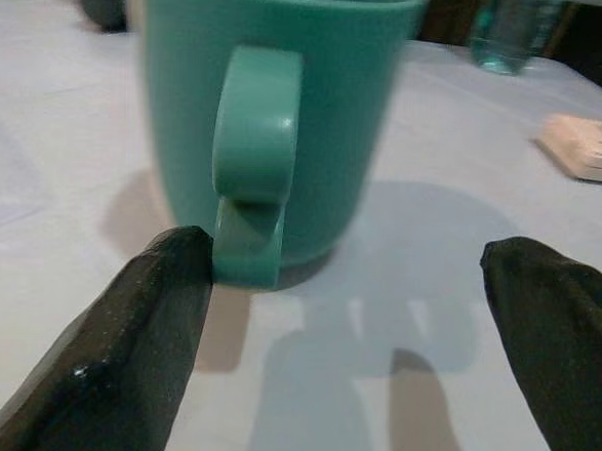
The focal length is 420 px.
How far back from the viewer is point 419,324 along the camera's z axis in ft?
0.50

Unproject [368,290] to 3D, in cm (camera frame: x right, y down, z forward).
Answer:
(2.6, 2.5, 16.2)

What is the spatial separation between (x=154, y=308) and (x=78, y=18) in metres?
0.41

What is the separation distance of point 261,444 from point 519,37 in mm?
477

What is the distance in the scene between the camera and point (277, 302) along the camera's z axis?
15.0cm

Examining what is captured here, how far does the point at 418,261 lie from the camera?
18.0 centimetres

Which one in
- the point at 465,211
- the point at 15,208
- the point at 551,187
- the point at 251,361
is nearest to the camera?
the point at 251,361

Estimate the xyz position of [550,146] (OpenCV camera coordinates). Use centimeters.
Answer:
(17.3, -5.5, 28.8)

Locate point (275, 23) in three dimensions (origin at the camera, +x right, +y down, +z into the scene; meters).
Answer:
(-0.005, -0.042, 0.088)

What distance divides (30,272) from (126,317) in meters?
0.11

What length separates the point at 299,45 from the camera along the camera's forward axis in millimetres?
92

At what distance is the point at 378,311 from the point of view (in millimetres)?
155

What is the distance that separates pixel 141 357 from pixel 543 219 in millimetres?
226

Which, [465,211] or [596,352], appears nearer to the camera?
[596,352]

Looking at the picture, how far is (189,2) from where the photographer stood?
9.0cm

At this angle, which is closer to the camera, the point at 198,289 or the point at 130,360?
the point at 130,360

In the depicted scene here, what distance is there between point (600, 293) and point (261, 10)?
0.08 m

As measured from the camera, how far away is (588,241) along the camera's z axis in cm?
21.5

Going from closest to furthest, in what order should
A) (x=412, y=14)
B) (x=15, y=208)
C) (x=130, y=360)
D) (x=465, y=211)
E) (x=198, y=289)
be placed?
(x=130, y=360) < (x=198, y=289) < (x=412, y=14) < (x=15, y=208) < (x=465, y=211)

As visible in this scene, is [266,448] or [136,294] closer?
[136,294]

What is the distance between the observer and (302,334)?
0.14 meters

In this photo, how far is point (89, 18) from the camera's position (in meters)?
0.36
